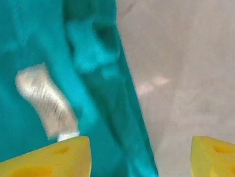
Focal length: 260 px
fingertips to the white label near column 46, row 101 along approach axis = 4.0 centimeters
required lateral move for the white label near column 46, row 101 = left
